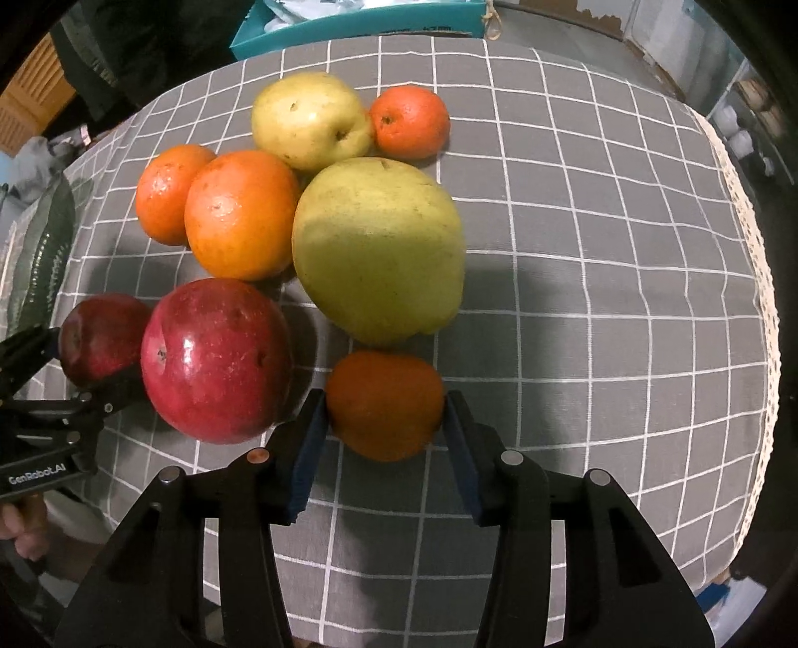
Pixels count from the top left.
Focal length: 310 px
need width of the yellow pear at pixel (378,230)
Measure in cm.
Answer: 6.3 cm wide.
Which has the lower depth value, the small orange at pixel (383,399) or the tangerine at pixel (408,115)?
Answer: I'd say the small orange.
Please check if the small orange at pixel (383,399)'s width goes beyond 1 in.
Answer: yes
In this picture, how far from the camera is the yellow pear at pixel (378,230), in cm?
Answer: 9.5 cm.
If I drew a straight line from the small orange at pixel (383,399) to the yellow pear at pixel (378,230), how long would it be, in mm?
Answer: About 54 mm.
